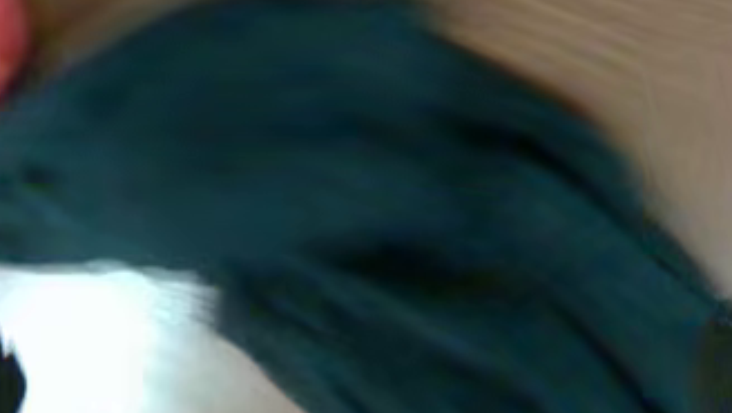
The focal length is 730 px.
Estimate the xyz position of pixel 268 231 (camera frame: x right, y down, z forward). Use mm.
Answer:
(-39, 9, 291)

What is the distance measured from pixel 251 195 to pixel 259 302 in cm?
6.3

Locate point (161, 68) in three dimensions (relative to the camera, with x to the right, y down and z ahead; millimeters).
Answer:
(-85, -57, 295)

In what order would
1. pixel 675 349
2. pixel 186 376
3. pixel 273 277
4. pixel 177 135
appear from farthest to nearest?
pixel 186 376, pixel 273 277, pixel 177 135, pixel 675 349

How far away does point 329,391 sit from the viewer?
12.87 inches

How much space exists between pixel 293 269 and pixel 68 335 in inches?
6.75

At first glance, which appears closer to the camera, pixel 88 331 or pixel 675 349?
pixel 675 349

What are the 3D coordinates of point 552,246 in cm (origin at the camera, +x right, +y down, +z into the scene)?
(7.1, 1.5, 28.1)

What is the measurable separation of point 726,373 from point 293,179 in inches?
8.17

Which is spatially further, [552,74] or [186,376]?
[186,376]

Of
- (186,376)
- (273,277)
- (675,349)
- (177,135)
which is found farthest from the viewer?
(186,376)

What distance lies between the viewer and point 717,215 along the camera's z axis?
10.34 inches

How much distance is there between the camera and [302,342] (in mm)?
323

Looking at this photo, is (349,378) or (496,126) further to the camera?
(349,378)

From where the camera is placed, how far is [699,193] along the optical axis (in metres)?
0.263

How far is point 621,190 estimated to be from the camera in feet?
0.884

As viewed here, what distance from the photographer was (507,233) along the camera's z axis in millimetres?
283

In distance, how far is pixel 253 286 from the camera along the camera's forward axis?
326 mm

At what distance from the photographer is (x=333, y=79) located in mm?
280

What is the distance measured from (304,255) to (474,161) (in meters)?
0.079

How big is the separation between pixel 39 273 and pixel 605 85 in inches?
12.34

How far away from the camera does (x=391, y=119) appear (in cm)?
27.5

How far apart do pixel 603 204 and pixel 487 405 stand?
0.303 ft
